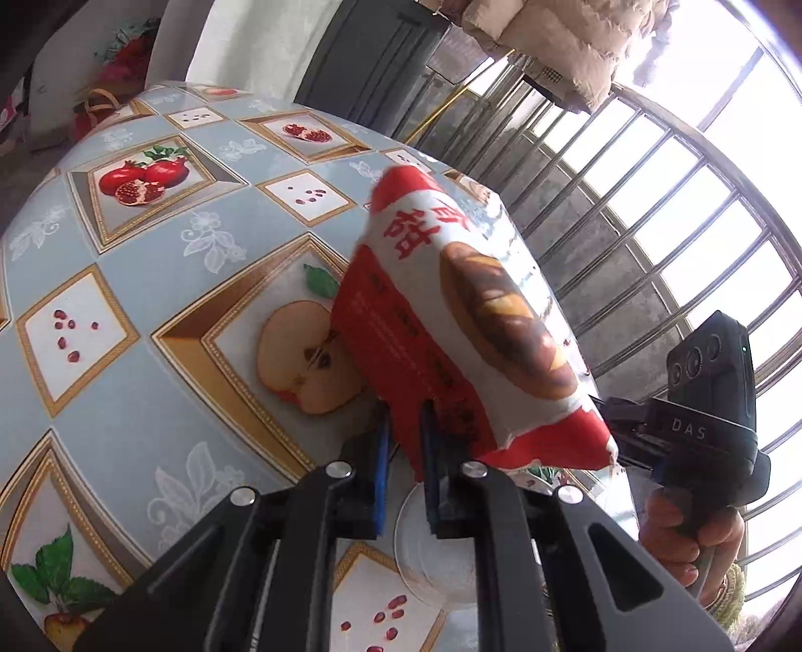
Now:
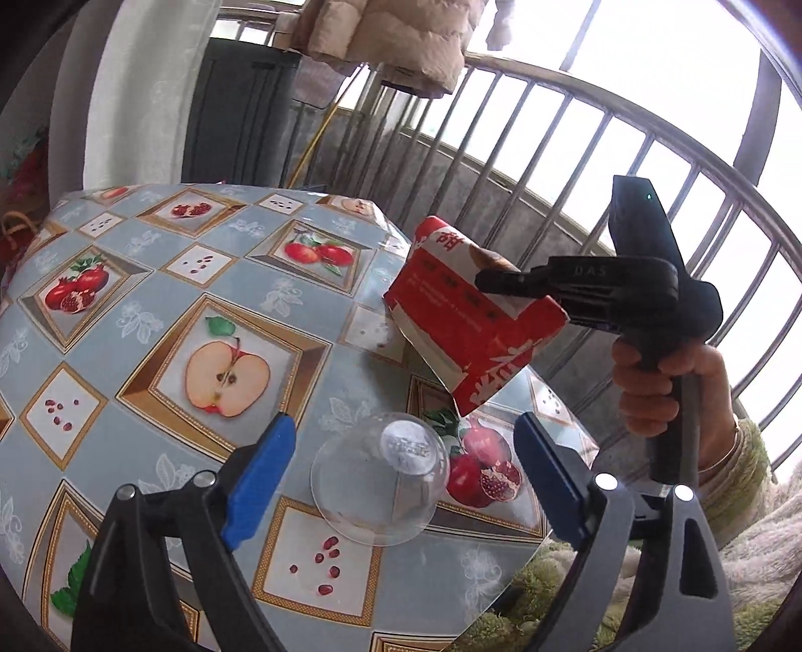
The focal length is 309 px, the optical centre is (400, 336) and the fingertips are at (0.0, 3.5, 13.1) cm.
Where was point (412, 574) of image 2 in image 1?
[463, 649]
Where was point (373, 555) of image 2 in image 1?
[436, 621]
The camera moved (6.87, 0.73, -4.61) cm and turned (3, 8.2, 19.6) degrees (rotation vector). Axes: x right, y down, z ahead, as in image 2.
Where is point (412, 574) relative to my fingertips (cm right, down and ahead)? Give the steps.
Same point in image 1: (463, 649)
Lens distortion: too large to triangulate
Estimated depth ≈ 14.7 cm
Right of the camera ≈ 0.7 cm
Down from the camera ≈ 14.5 cm
From the fingertips = (right, down, depth) − fingertips = (0.7, 14.5, 14.7) − (0.0, 3.5, 13.1) = (0.7, 11.0, 1.6) cm
Would closing now pinch that exact spot? no
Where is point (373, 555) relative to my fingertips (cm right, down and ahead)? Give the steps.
Same point in image 1: (436, 621)
Lens distortion: too large to triangulate
Estimated depth ≈ 15.0 cm
Right of the camera ≈ -1.6 cm
Down from the camera ≈ 13.1 cm
From the fingertips = (right, down, depth) − fingertips = (-1.6, 13.1, 15.0) − (0.0, 3.5, 13.1) = (-1.6, 9.6, 1.9) cm
Would closing now pinch that exact spot? no
